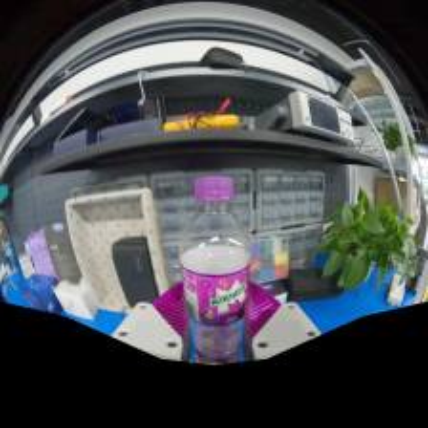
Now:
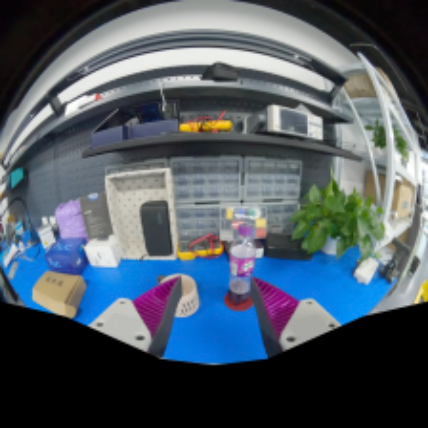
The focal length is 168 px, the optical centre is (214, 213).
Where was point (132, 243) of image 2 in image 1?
[111, 289]
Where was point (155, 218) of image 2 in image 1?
[133, 263]
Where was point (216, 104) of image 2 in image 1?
[212, 105]
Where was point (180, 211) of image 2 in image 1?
[169, 249]
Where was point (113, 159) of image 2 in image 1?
[86, 179]
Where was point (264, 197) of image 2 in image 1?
[283, 224]
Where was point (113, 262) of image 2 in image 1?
[87, 314]
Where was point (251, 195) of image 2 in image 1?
[266, 223]
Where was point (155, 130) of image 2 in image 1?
[130, 135]
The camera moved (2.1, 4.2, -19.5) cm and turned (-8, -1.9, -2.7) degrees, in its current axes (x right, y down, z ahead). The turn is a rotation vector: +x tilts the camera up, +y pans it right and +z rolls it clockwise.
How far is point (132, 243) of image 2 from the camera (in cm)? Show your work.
Match in image 1: (111, 289)
Lens distortion: too large to triangulate
Depth ≈ 67.6 cm
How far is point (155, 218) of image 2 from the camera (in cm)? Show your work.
Match in image 1: (133, 263)
Lens distortion: too large to triangulate
Depth ≈ 56.5 cm
